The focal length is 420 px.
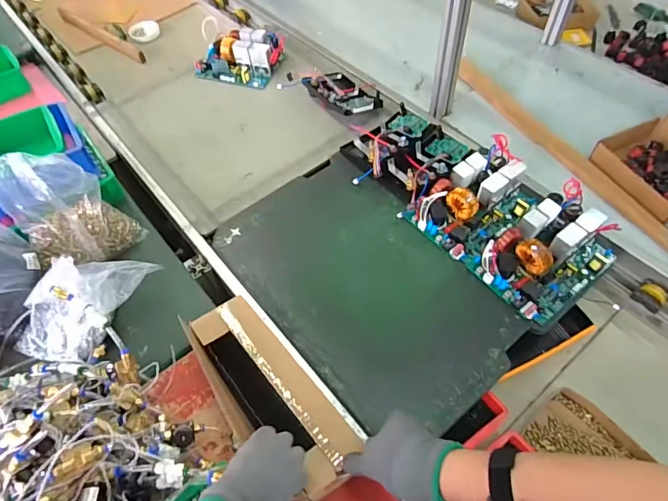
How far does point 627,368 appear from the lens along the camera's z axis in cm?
78.9

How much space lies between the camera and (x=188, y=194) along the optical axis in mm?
949

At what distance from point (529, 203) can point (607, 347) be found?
0.320m

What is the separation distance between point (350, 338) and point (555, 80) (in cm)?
90.0

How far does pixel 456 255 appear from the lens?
79.0cm

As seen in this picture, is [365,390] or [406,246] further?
[406,246]

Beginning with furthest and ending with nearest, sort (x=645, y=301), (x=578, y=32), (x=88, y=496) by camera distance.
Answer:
(x=578, y=32) → (x=645, y=301) → (x=88, y=496)

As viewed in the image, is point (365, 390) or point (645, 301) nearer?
point (365, 390)

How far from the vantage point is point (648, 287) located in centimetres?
75.4

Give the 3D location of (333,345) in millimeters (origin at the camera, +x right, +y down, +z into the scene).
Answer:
(0, 164, 711)

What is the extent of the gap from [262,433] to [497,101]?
37.07 inches

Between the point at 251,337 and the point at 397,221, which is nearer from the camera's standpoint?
the point at 251,337

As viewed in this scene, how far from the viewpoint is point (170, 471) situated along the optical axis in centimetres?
53.3

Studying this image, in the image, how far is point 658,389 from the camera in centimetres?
76.6

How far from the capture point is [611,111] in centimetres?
102.9

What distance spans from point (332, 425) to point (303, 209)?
475mm

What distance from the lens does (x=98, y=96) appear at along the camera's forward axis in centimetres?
121.3

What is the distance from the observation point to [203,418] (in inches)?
26.45

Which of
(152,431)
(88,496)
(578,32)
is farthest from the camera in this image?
(578,32)

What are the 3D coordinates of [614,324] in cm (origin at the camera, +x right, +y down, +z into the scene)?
(53.9, 14.4, 78.2)

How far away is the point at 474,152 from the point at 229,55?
728 mm

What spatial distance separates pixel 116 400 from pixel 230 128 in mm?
698

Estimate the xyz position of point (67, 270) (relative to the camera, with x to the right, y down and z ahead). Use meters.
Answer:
(-0.412, 0.032, 0.656)
